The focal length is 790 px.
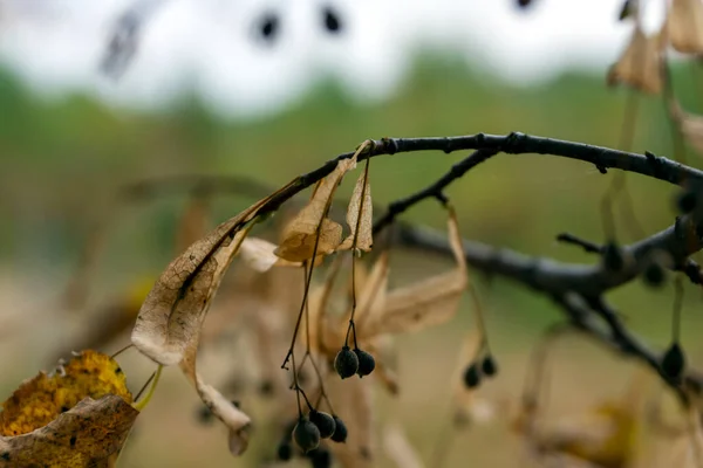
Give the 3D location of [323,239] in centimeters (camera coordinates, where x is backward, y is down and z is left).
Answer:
(-28, 0, 1)

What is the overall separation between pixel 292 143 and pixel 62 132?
1.25 metres

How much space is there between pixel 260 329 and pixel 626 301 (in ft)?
9.68

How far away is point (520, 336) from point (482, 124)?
0.92 metres

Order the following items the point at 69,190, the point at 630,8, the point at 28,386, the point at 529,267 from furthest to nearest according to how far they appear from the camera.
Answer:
the point at 69,190 → the point at 529,267 → the point at 630,8 → the point at 28,386

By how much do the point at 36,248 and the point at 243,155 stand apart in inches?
56.1

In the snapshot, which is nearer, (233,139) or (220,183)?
(220,183)

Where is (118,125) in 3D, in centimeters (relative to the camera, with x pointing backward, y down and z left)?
(-430, -59, 127)

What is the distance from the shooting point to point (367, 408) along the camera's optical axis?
0.41 m

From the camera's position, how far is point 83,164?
4230mm

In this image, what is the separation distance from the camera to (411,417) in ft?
8.83

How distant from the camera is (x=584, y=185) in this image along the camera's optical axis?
9.62 ft

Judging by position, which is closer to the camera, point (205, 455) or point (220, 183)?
point (220, 183)

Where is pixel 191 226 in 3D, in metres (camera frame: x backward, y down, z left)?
(-0.59, -0.01, 0.12)

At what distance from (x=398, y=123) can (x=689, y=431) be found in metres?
3.10

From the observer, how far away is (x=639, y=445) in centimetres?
61

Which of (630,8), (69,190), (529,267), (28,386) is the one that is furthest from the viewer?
(69,190)

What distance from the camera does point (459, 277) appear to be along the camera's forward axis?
370 mm

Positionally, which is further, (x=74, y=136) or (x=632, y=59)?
(x=74, y=136)

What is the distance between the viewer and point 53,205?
3812 mm

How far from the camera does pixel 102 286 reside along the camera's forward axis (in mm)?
3152

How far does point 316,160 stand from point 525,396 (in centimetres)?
304

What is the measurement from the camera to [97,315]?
73cm
